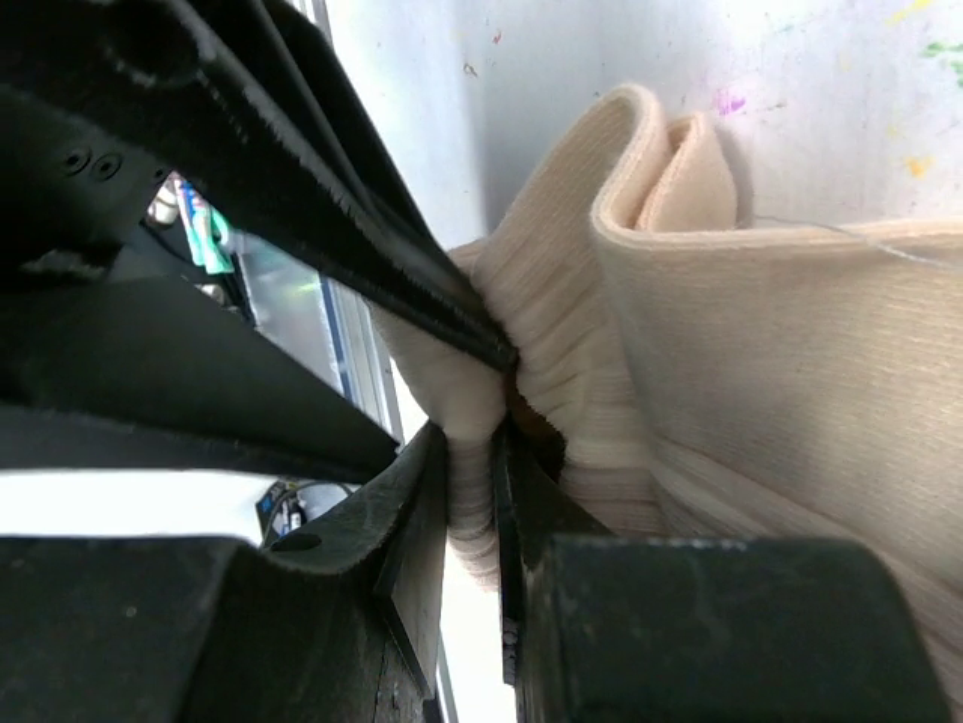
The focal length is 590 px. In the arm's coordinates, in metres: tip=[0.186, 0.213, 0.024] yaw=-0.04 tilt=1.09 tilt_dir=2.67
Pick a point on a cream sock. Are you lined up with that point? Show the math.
Cream sock: pixel (753, 377)
Spot straight below the gripper: (530, 412)
Offset right in the picture ≈ 0.070 m
Offset up in the picture ≈ 0.050 m
Picture right, in the arm's axes = (cos(yaw), sin(yaw)) = (cos(-0.04), sin(-0.04)) = (0.999, -0.040)
Picture up, in the arm's axes = (-sin(yaw), cos(yaw)) = (0.040, 0.999)
Move = offset right × picture right + offset up × picture up = 0.070 × (0.999, -0.040) + 0.050 × (0.040, 0.999) = (0.072, 0.047) m
New position = tip + move = (0.186, 0.213) + (0.072, 0.047) = (0.258, 0.260) m
Distance to move = √(0.072² + 0.047²) = 0.086 m
Lined up (within 0.02 m)? 0.086 ≥ 0.02, so no
